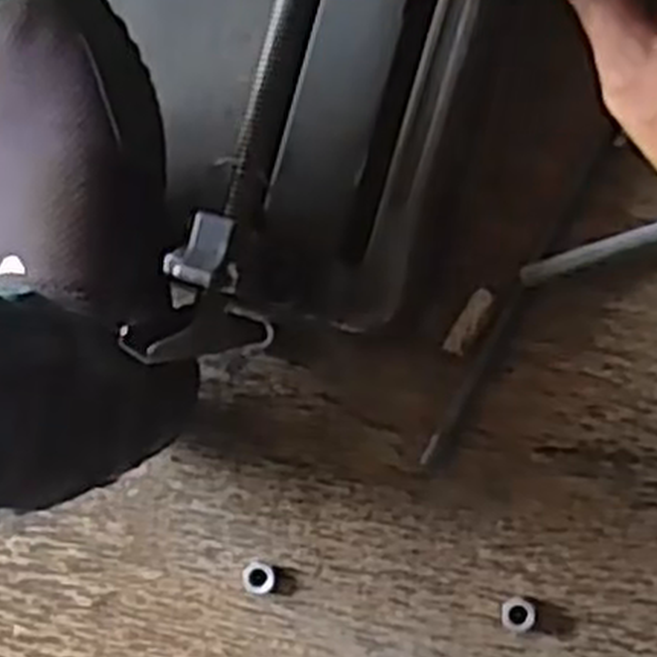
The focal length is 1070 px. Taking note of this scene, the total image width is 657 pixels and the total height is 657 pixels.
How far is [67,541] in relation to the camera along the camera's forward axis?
2.190 feet

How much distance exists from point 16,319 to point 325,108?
217mm

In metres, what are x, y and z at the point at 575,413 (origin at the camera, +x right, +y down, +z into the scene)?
(0.144, 0.050, 0.619)

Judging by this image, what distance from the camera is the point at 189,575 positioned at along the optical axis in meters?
0.654

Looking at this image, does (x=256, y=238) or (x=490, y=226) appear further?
(x=490, y=226)

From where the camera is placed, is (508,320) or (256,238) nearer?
(256,238)

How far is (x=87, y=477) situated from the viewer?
49.5 cm

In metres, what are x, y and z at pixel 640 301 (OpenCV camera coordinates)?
(0.180, -0.015, 0.616)

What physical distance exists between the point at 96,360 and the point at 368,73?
0.217 meters

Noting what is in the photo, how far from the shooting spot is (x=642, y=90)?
1.140 ft

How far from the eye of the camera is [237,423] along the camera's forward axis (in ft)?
2.147

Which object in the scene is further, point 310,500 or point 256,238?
point 310,500

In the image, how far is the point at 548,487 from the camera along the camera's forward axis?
2.037 feet

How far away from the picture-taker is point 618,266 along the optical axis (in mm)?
615

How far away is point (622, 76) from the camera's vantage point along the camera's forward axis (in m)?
0.353

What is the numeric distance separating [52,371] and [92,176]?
105 mm

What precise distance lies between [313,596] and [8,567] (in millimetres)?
198

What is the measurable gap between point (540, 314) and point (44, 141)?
0.288 meters

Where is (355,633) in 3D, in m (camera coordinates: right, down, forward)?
(0.017, 0.186, 0.635)

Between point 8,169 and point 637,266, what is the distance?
1.132 ft

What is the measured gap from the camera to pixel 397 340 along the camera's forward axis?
636mm
